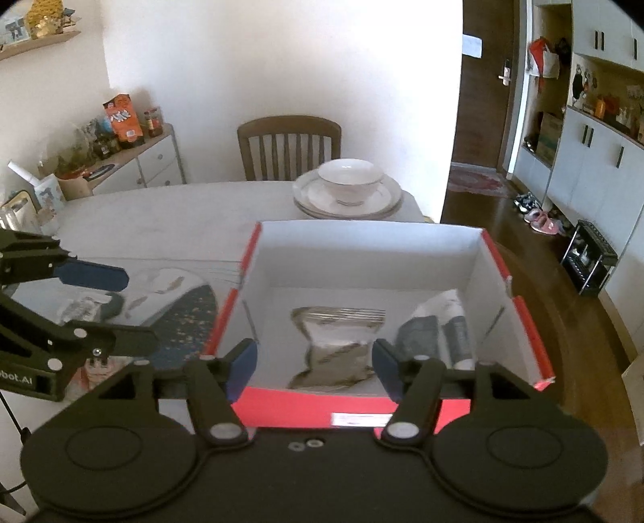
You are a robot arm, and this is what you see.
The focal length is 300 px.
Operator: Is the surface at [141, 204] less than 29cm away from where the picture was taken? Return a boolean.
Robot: false
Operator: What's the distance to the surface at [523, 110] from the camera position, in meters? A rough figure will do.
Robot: 1.97m
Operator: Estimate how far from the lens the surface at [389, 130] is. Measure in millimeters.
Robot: 1131mm
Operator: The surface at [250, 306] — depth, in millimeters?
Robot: 310mm
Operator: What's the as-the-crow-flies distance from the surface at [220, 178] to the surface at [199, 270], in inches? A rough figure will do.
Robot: 42in
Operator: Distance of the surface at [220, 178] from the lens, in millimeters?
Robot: 1373mm
